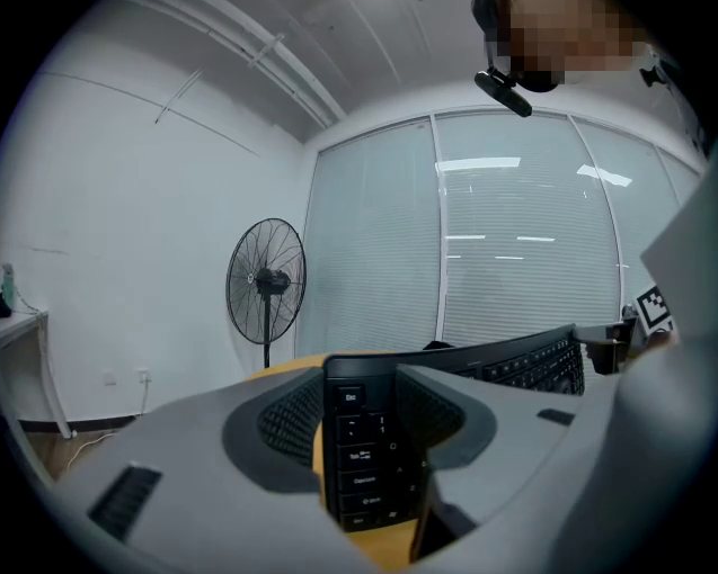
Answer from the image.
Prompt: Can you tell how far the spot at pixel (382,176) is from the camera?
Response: Close to 101 cm.

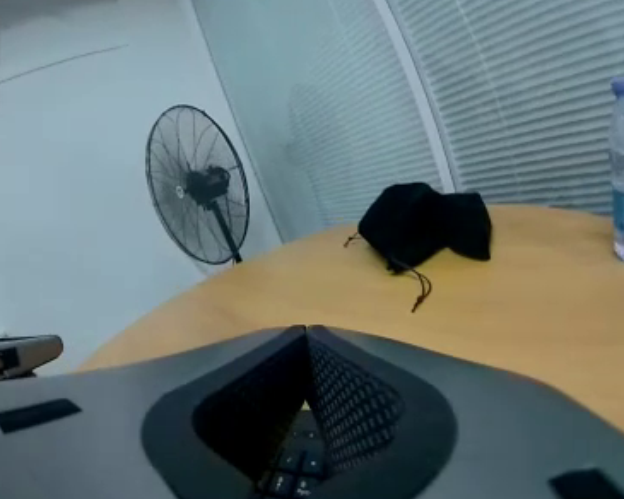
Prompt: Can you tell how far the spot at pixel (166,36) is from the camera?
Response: Close to 109 cm.

